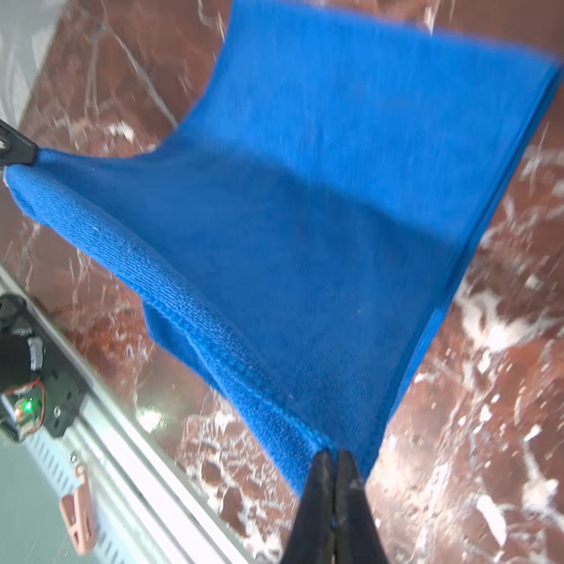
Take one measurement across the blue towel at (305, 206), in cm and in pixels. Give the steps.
Physical size ≈ 35.6 cm
Edges: (162, 346), (476, 41)
Apparent size = √((476 − 162)² + (346 − 41)²) = 438 px
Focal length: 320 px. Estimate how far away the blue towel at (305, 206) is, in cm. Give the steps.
Depth = focal length × physical size / apparent size = 320 × 35.6 / 438 = 26.0 cm
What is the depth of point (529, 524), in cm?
19.9
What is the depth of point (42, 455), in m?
0.372
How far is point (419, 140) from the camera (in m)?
0.236
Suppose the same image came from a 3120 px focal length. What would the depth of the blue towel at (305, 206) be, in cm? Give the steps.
Depth = focal length × physical size / apparent size = 3120 × 35.6 / 438 = 253.6 cm
